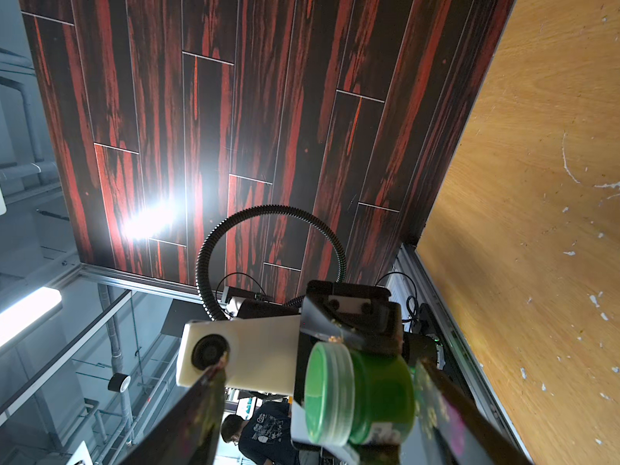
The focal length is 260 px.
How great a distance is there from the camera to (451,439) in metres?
0.08

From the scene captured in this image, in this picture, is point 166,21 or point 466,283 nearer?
point 466,283

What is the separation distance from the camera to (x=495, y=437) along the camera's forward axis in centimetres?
6.2

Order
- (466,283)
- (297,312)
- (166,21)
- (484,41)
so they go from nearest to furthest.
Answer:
1. (297,312)
2. (466,283)
3. (484,41)
4. (166,21)

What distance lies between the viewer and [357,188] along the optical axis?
2.189ft

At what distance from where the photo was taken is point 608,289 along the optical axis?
8.79 inches

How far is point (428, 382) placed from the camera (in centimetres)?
9.1

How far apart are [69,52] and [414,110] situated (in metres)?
0.79

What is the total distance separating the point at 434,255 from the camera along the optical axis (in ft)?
1.74

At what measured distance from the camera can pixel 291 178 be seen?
67.2 centimetres

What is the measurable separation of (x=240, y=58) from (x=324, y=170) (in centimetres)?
29.5

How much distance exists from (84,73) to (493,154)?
0.87m

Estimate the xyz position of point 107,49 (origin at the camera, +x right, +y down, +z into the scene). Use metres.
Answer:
(-0.448, -0.378, 0.579)

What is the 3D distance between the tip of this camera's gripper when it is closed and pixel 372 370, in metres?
0.02

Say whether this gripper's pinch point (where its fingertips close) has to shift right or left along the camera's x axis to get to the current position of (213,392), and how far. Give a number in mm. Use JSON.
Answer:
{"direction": "left", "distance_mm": 37}

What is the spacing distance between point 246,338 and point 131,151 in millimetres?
702

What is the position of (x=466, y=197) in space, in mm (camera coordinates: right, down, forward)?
(278, -57, 456)

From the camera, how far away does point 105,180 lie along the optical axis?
2.346 ft

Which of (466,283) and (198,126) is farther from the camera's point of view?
(198,126)

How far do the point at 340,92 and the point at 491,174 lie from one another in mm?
348

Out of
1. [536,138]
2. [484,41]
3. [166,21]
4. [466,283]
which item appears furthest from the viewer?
[166,21]

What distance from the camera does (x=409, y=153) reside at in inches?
24.38

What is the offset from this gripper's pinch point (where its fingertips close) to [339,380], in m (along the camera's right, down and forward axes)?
(0.009, 0.001, 0.001)

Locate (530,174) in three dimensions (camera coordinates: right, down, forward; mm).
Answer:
(283, -69, 328)

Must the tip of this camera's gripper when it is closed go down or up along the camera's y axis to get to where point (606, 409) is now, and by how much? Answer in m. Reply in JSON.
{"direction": "down", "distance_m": 0.086}

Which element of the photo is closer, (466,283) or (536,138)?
(536,138)

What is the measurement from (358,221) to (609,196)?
491 millimetres
